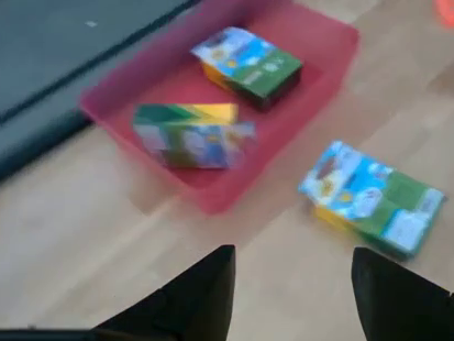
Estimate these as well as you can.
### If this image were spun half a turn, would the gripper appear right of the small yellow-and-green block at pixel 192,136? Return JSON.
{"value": "no"}

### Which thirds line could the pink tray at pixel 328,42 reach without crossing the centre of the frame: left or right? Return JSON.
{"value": "right"}

